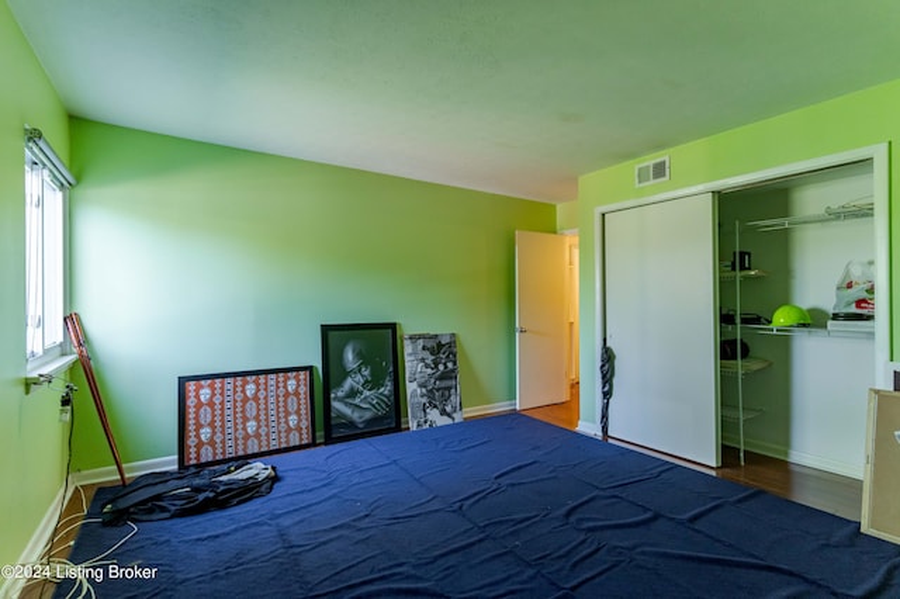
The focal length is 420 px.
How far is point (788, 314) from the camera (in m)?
3.11
